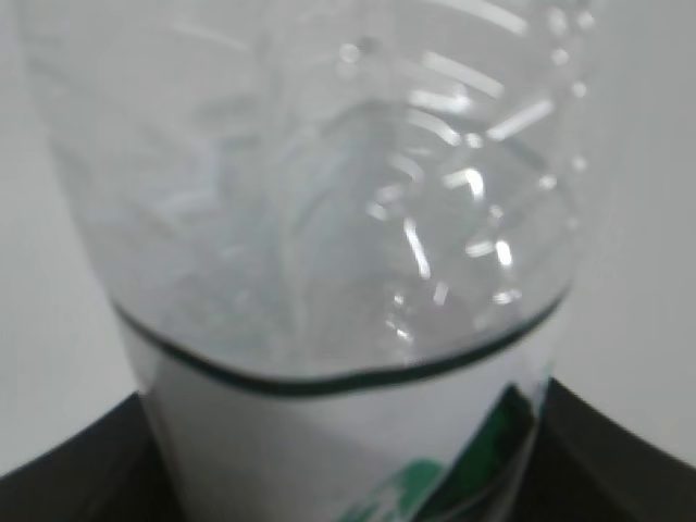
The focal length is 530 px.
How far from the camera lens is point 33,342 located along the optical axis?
7.79 inches

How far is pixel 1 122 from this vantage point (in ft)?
0.865

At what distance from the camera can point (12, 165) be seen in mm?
249
